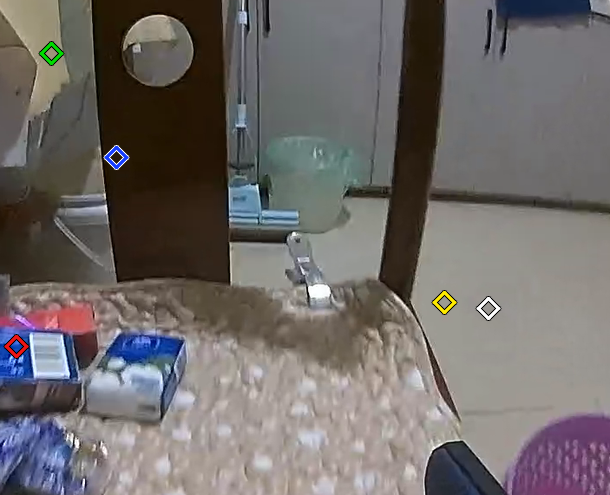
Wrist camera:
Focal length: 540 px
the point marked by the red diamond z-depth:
312 millimetres
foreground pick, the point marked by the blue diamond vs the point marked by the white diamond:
the point marked by the blue diamond
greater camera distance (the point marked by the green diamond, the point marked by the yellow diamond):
the point marked by the yellow diamond
